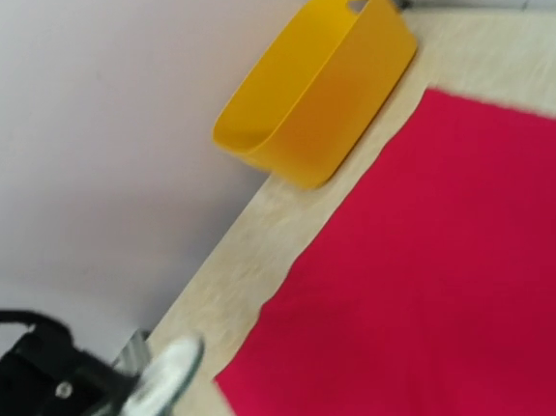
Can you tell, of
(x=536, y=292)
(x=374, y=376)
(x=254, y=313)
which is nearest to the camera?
(x=536, y=292)

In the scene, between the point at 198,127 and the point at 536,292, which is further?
the point at 198,127

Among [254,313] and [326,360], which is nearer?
[326,360]

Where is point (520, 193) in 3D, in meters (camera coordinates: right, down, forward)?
(0.223, -0.013, 0.427)

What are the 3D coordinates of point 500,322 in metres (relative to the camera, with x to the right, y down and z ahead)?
(0.181, 0.094, 0.378)

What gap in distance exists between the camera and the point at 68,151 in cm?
69.5

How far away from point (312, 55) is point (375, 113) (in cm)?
20.8

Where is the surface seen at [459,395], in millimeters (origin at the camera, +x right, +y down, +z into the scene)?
(146, 150, 369)

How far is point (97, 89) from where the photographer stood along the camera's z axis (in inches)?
27.03

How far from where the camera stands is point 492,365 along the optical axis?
0.363m

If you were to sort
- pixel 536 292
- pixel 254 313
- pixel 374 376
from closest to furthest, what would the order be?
1. pixel 536 292
2. pixel 374 376
3. pixel 254 313

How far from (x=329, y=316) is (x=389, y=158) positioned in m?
0.207

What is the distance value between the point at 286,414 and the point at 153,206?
41.9cm

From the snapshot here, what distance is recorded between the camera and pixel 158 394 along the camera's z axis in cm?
15.5

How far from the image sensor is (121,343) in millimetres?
829

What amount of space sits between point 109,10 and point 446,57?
0.475m

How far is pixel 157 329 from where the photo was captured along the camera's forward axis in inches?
30.99

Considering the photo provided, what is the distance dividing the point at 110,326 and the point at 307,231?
410mm

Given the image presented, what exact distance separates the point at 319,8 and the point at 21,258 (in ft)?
2.037

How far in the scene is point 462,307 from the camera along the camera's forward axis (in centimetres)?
41.2

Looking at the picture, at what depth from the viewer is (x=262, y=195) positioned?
2.541 ft

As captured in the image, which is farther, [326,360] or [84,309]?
[84,309]

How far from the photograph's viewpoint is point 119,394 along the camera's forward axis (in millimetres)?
161
